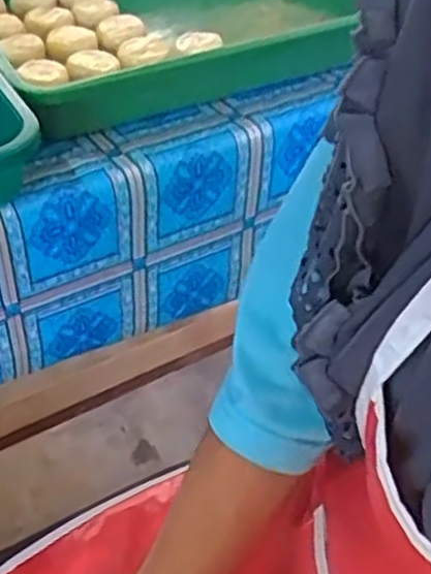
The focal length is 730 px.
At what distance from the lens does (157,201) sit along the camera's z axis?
48.8cm

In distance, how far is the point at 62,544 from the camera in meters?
0.523

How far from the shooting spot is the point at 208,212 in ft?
1.706

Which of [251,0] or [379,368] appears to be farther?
[251,0]

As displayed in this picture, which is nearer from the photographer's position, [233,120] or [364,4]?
[364,4]

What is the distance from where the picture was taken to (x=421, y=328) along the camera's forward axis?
0.263m

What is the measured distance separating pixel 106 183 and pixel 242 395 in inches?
6.23

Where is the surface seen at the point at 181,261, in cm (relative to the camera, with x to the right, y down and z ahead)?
(-2.5, -1.8, 53.6)

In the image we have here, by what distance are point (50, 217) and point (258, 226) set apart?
0.177 m

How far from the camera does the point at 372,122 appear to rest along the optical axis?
11.19 inches

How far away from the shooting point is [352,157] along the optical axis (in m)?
0.290

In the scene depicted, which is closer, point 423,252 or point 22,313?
point 423,252

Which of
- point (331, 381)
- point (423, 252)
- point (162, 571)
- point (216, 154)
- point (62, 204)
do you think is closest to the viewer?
point (423, 252)

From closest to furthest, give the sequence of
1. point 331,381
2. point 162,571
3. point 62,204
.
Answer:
point 331,381 → point 162,571 → point 62,204

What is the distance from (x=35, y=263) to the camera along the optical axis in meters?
0.458

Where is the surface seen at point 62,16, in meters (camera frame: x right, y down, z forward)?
(-0.123, -0.216, 0.598)

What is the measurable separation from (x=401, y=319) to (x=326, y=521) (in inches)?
7.93

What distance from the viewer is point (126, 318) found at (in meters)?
0.537

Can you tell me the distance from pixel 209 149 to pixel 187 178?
0.079ft

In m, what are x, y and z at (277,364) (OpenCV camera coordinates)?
(0.036, 0.046, 0.423)

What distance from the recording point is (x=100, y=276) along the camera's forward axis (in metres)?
0.498

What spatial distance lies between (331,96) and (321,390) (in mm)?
292

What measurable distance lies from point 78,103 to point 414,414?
308mm
